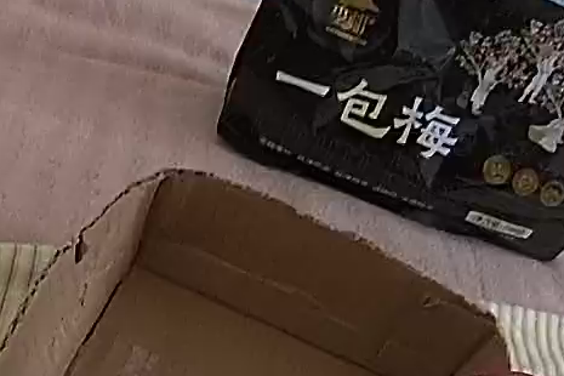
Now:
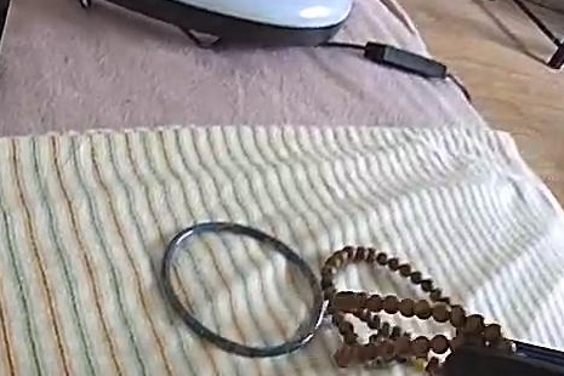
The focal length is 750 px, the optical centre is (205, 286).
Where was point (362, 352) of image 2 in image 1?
out of view
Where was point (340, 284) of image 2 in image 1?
out of view
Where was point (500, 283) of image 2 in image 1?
out of view
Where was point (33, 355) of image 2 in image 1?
out of view
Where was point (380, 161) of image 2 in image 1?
out of view
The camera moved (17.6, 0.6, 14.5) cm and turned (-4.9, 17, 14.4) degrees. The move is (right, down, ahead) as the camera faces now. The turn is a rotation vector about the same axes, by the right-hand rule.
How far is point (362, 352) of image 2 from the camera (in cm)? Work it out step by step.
Match in image 1: out of view, so can't triangulate
Depth ≈ 30.8 cm
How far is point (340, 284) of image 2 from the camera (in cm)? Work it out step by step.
Match in image 1: out of view, so can't triangulate
Depth ≈ 33.4 cm
